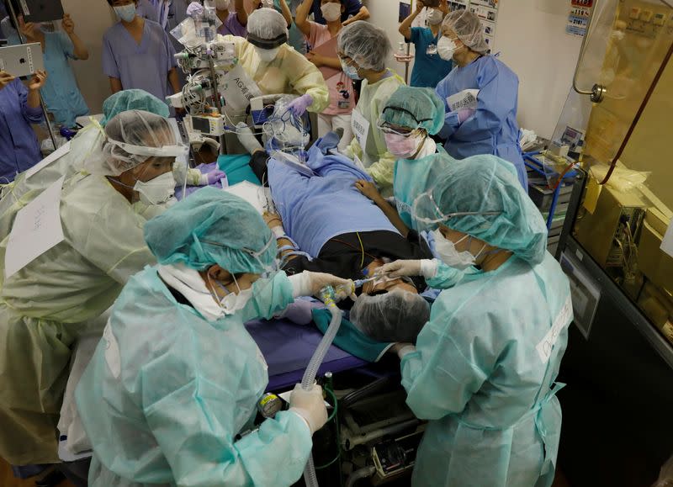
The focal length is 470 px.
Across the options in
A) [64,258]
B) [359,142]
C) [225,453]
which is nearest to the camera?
[225,453]

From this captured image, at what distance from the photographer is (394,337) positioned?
4.77 ft

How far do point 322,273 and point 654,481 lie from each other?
3.97ft

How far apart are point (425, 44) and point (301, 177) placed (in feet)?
5.44

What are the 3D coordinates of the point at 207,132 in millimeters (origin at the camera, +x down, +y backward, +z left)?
(-525, -2199, 610)

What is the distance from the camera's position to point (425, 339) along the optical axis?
3.88 feet

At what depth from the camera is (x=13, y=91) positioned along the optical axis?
272cm

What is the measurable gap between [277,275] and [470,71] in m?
1.88

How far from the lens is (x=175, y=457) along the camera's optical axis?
2.99 feet

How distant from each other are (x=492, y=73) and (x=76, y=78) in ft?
12.8

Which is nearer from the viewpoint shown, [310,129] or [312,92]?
[312,92]

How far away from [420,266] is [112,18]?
426cm

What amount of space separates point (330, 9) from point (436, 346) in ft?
10.7

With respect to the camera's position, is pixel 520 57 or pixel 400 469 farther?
pixel 520 57

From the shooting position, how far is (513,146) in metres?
2.69

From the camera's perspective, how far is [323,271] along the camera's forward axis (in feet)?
5.83

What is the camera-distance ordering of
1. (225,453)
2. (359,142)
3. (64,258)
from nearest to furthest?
(225,453), (64,258), (359,142)

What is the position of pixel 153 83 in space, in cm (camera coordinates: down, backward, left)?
(-134, -391, 154)

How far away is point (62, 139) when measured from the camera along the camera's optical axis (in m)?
3.27

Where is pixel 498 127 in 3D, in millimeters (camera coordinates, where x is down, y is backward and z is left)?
(-646, -2588, -900)

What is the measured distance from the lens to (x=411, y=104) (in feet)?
6.64

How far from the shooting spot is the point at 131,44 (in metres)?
3.73

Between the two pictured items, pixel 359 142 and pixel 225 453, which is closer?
pixel 225 453
